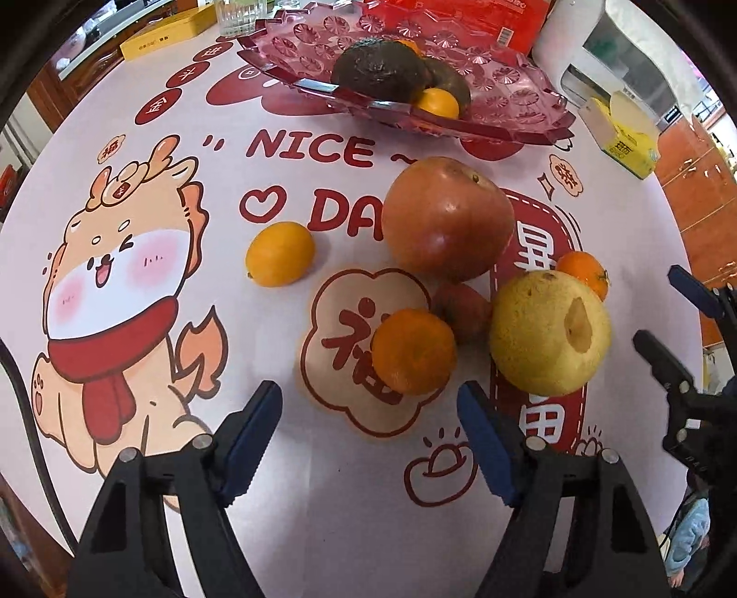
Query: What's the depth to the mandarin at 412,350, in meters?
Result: 0.120
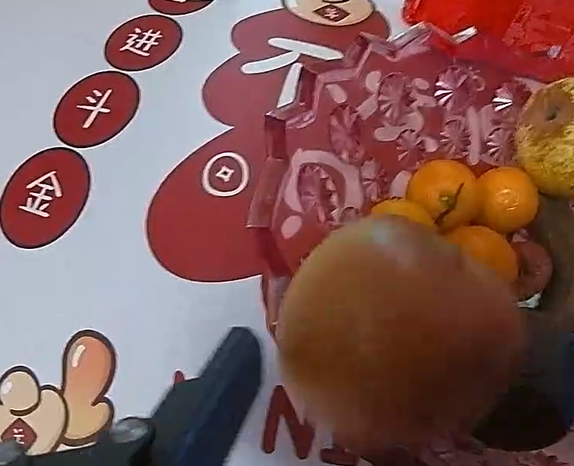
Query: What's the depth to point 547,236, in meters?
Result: 0.240
